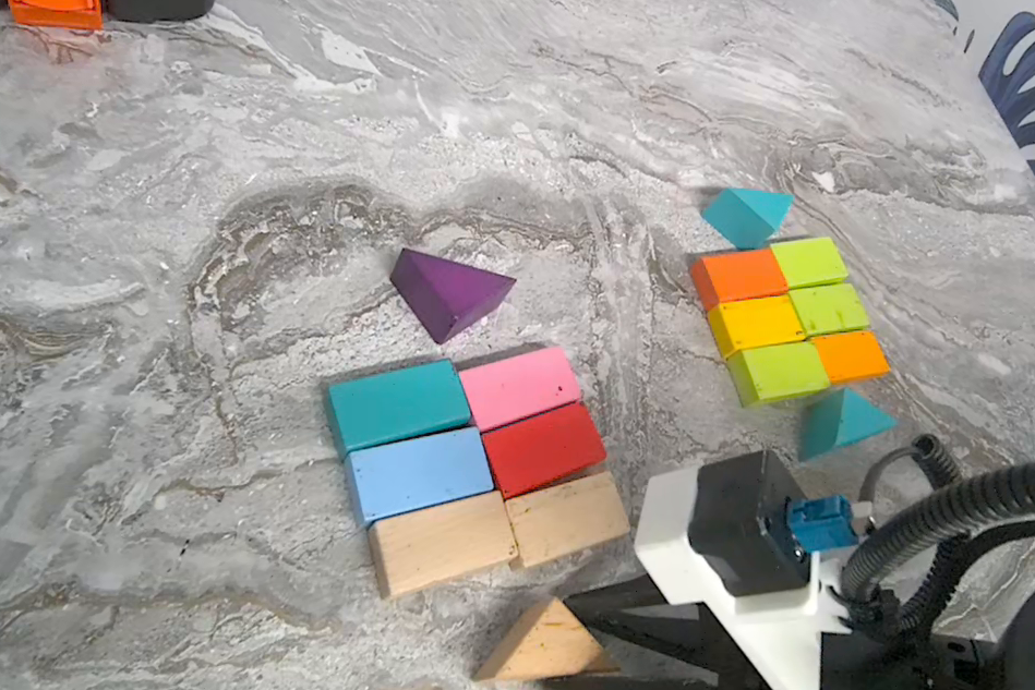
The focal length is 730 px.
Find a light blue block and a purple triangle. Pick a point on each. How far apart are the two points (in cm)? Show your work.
Light blue block: pixel (418, 473), depth ≈ 31.8 cm
Purple triangle: pixel (447, 291), depth ≈ 36.6 cm
Offset in the image plane ≈ 7.8 cm
Depth offset = 36.6 - 31.8 = 4.8 cm
Total distance = sqrt(offset in the image plane^2 + depth offset^2) = sqrt(7.8^2 + 4.8^2) = 9.2 cm
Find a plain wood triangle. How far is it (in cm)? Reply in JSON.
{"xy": [549, 645], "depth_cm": 31.2}
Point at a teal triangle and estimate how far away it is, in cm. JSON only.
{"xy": [847, 419], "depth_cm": 42.2}
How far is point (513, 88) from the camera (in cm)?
45.2
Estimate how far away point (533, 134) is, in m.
0.444
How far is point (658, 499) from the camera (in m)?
0.244
